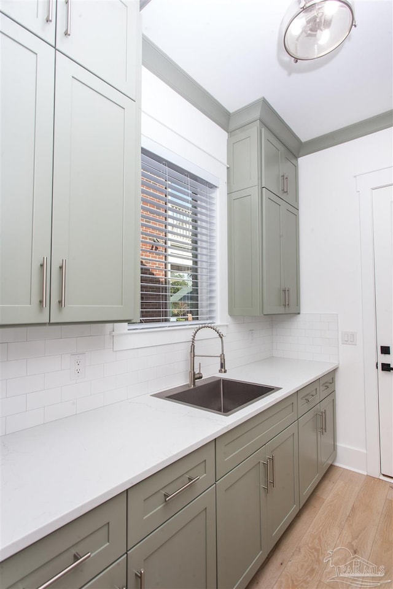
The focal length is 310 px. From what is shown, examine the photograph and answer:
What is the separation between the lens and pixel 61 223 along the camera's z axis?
44.3 inches

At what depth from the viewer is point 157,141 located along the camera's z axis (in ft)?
6.47

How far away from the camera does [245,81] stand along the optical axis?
2.19 metres

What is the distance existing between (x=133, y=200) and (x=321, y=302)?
2172 mm

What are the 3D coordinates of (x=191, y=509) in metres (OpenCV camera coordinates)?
(-0.02, 0.80, 1.16)

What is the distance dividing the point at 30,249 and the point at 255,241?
1.77 m

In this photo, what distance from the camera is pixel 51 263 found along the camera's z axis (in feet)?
3.58

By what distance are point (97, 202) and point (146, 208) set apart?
0.76m

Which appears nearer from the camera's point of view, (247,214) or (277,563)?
(277,563)

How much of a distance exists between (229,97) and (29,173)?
6.22 feet

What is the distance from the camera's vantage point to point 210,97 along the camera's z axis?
2.34 meters

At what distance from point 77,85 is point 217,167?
1482 mm

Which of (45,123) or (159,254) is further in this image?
(159,254)

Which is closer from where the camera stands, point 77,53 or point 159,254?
point 77,53

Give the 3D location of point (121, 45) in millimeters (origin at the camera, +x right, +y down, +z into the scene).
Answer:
(-323, -1079, 1345)

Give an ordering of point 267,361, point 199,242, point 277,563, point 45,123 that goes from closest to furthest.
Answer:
1. point 45,123
2. point 277,563
3. point 199,242
4. point 267,361

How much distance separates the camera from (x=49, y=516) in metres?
0.77

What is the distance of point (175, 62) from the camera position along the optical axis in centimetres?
201

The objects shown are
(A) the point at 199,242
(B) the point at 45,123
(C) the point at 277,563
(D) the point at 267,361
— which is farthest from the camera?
(D) the point at 267,361

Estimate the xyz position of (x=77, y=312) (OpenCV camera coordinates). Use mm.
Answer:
(-447, 68, 1164)

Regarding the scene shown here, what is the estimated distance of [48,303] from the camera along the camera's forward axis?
3.51ft

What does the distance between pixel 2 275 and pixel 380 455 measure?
2966 millimetres

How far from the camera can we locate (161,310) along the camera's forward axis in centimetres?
209
